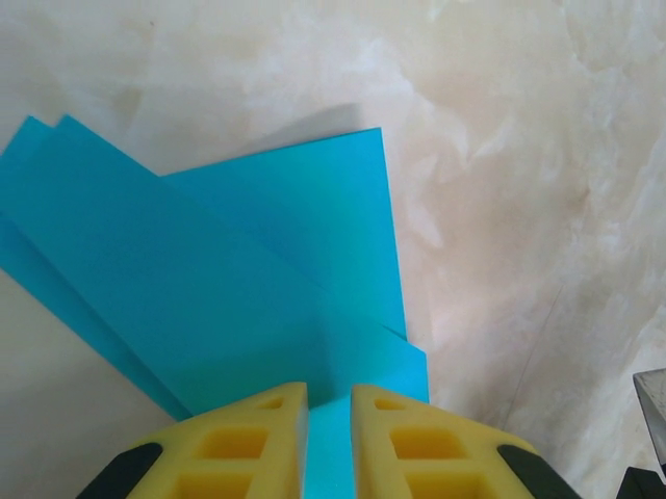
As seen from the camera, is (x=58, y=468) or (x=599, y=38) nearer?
(x=58, y=468)

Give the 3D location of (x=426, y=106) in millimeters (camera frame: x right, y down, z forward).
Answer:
(25, -37, 104)

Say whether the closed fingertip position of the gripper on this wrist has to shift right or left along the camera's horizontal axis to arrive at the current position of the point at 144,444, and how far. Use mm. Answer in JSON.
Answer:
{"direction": "left", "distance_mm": 29}

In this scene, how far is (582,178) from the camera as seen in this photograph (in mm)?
155

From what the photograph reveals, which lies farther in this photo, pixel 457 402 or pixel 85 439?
pixel 457 402

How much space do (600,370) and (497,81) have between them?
0.159 meters

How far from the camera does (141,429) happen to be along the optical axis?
7.8 cm

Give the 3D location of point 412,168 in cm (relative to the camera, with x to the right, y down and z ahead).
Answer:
(2.2, -2.2, 10.5)

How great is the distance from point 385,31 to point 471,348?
9.8cm

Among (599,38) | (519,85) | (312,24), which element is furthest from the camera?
(599,38)

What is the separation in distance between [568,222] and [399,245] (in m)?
0.088

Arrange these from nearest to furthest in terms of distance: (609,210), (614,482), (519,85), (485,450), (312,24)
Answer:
(485,450) → (312,24) → (519,85) → (609,210) → (614,482)

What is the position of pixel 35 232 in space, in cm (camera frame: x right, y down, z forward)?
(-4.5, -0.3, 6.2)

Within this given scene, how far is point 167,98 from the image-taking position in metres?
0.070

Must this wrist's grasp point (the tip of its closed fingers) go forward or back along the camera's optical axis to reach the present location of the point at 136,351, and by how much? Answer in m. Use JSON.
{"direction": "back", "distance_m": 0.020}

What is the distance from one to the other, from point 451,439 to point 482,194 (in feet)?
0.254

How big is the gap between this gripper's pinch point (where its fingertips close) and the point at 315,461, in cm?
2.0

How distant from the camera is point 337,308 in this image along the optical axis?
96 millimetres

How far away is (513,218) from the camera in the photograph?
134 mm

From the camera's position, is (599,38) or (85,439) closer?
(85,439)

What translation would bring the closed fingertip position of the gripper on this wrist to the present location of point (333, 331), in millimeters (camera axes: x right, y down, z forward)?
(1, -16, 3)

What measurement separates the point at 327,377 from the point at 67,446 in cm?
5.3

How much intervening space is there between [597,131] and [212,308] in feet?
0.516

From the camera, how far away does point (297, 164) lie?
0.279 feet

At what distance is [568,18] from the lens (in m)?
0.131

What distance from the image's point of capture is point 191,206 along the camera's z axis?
0.243ft

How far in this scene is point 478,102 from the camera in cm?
11.4
